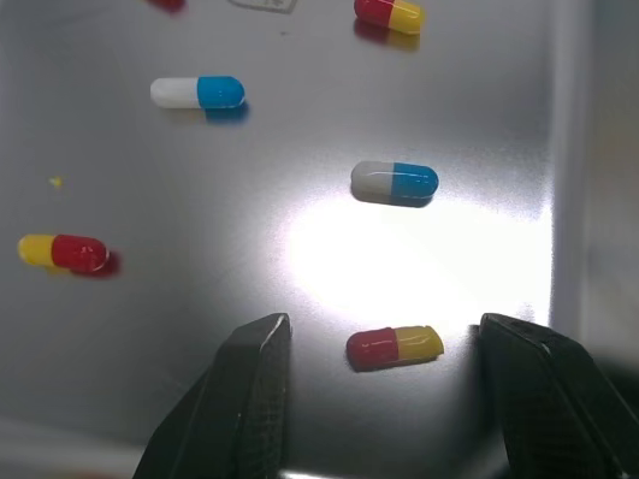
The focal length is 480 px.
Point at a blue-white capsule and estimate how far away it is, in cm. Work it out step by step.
Position in the image: (196, 92)
Opposite edges: (151, 92), (243, 92)
Size in the image = 243 − 151 = 92 px
Real size ≈ 2.4 cm
Distance from the camera = focal length × real size ÷ size in the image = 480 × 2.4 ÷ 92 = 12.5 cm
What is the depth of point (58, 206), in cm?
11.6
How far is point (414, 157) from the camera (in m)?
0.12
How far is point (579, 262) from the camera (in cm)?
10.8
